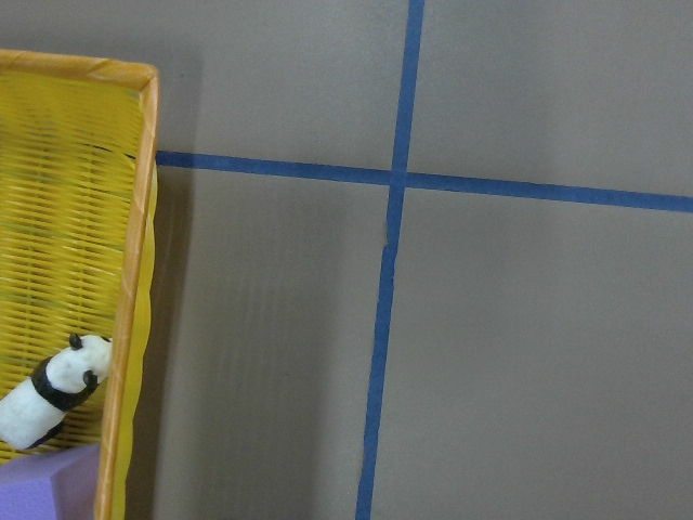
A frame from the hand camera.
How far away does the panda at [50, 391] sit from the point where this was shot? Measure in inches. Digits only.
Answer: 11.6
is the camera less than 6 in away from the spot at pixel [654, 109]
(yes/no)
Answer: No
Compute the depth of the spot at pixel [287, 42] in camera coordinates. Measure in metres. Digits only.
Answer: 0.337
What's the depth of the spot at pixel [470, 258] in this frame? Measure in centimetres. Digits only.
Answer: 33.0
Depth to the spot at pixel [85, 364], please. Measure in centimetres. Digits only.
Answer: 29.6
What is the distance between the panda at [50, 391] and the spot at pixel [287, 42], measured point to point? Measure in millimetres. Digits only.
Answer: 265
